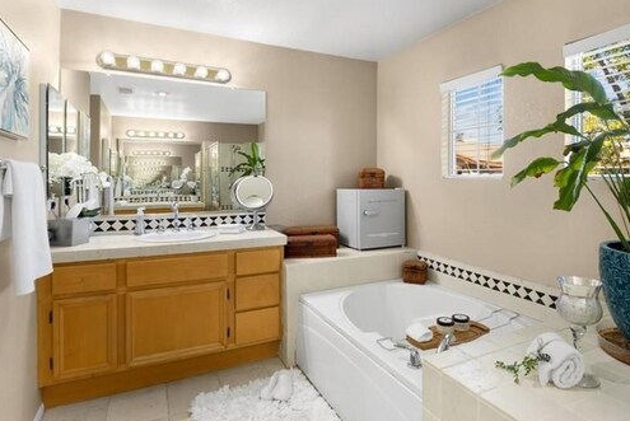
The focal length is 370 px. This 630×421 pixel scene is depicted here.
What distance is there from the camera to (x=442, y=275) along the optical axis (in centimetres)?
288

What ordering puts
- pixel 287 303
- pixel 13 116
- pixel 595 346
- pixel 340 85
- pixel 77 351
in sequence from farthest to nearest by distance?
pixel 340 85
pixel 287 303
pixel 77 351
pixel 13 116
pixel 595 346

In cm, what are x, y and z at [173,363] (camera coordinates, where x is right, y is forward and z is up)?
(-94, 266, -102)

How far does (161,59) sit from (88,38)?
18.5 inches

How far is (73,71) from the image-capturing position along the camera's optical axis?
2722 mm

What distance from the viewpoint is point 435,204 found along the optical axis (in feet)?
9.69

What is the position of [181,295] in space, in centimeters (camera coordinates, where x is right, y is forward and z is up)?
(-86, 252, -54)

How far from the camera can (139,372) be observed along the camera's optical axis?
8.47 feet

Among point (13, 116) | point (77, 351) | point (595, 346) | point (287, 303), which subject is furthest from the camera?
point (287, 303)

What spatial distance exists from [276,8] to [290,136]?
109 centimetres

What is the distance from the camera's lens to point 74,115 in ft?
8.66

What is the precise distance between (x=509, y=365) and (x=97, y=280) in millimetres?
2218

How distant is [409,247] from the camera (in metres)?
3.29

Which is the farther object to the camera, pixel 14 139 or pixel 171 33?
pixel 171 33

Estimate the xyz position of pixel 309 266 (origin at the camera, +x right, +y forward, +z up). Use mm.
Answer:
(-29, 2798, -407)

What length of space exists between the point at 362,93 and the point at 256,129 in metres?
1.12

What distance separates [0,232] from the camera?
1.57 metres

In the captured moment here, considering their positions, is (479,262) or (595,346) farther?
(479,262)

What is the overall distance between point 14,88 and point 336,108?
7.77 feet

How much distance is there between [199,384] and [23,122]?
1.85 meters

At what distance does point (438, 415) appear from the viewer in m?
1.25

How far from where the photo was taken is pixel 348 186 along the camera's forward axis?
3.58 meters

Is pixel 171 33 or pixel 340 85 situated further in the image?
pixel 340 85
